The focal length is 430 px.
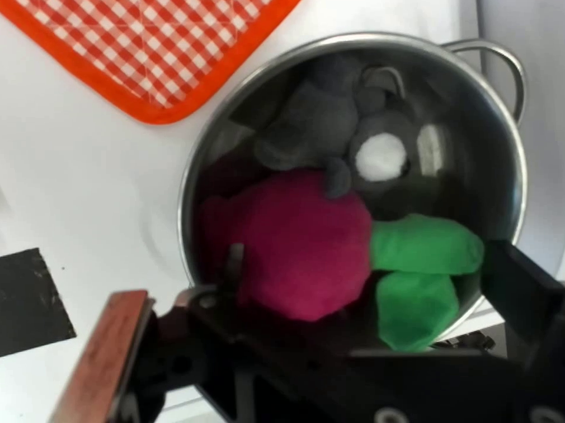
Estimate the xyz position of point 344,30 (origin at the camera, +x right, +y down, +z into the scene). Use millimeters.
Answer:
(26, -78, 185)

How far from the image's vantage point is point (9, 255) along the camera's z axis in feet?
0.646

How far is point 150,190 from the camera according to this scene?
0.645 feet

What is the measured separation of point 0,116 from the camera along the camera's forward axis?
0.178m

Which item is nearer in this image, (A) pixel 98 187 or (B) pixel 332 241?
(B) pixel 332 241

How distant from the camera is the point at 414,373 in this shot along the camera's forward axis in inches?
3.50

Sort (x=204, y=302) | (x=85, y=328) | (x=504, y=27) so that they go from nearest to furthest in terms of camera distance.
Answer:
(x=204, y=302) → (x=504, y=27) → (x=85, y=328)

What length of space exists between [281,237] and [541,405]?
95mm

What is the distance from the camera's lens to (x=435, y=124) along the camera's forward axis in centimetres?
18.4

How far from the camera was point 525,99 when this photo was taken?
0.173m

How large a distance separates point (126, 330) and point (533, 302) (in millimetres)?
114

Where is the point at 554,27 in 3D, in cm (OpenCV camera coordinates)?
(9.5, -6.5, 15.0)

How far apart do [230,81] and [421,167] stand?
93mm

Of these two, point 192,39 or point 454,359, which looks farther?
point 192,39

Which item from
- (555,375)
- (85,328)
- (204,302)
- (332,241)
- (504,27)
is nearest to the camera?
(555,375)

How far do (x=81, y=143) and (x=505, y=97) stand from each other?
18.8cm

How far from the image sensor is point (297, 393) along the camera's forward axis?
79mm

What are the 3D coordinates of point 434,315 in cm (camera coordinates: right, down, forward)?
(5.6, 3.8, 15.9)

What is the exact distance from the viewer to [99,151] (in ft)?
0.617

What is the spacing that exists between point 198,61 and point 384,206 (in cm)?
10.2

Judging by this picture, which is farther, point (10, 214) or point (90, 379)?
point (10, 214)

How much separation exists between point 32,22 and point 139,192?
7.7cm

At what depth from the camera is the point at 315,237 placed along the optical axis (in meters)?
0.151
